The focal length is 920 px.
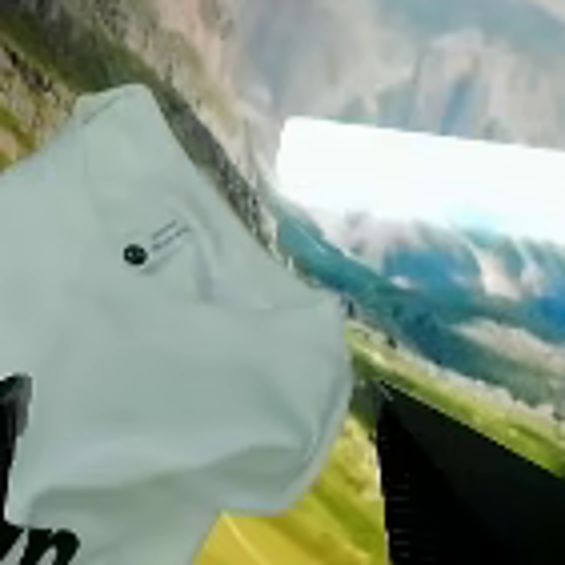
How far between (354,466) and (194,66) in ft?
0.740

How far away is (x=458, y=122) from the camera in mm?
477

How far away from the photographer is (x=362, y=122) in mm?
480

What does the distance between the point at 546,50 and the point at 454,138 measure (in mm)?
65

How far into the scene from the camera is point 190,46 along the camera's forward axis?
19.47 inches

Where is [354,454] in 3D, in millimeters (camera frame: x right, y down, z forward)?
(34, 82, 441)

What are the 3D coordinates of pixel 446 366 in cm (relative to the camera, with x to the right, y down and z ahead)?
(7.8, 4.0, 44.6)

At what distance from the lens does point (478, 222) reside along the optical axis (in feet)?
1.520

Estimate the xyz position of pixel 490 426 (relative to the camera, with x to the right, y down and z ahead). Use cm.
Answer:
(9.6, 6.7, 43.8)

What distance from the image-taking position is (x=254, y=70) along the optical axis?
0.490 metres

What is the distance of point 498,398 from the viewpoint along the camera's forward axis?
441mm

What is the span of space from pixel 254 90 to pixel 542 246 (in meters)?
0.166

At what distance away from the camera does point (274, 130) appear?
0.481m

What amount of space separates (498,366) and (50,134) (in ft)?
0.850

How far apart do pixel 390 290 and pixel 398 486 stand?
281 mm

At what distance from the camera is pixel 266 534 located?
0.433 metres

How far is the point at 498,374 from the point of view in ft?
1.457
